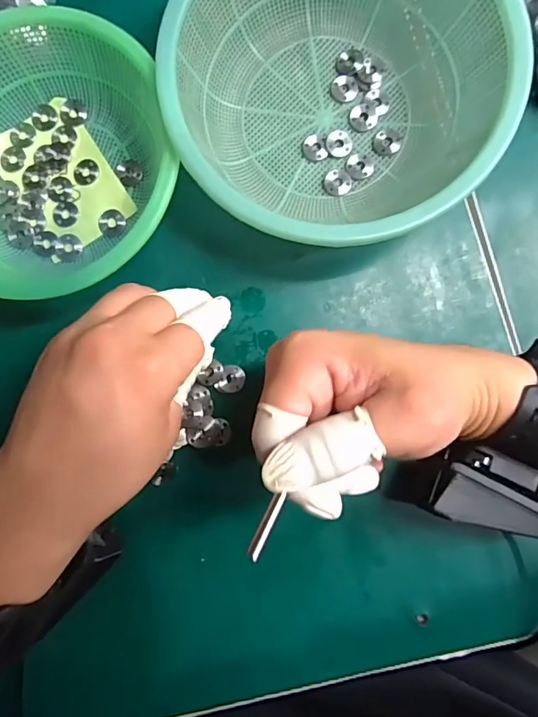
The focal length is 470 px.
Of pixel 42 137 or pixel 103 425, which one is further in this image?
pixel 42 137

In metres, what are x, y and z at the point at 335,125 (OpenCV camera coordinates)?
(0.043, -0.152, 0.299)

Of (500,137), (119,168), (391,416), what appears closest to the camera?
(391,416)

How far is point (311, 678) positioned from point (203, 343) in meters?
0.207

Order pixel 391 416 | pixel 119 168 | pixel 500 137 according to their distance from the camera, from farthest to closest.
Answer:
pixel 119 168 > pixel 500 137 > pixel 391 416

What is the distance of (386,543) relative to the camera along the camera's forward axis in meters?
0.293

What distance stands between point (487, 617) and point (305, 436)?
0.187 meters

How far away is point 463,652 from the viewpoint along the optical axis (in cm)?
29.4

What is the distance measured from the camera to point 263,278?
11.87 inches

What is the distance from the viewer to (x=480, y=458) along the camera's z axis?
0.831ft

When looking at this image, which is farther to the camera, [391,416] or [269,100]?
[269,100]

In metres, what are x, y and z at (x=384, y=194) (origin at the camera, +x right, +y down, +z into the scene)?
(0.072, -0.104, 0.295)

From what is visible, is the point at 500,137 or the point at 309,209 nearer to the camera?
the point at 500,137

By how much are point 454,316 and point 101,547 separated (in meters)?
0.247

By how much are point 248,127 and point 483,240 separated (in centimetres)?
16.6

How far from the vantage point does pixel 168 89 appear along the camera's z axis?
23.8 centimetres

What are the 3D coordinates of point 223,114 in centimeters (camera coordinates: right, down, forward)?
(-2.9, -15.8, 29.2)

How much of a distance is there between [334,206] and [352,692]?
289 millimetres

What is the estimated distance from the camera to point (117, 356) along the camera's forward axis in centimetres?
19.8

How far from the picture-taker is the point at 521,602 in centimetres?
29.0

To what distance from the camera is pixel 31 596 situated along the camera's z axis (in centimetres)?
20.8

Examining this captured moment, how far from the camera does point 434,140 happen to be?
0.937 feet

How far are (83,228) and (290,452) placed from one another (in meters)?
0.205
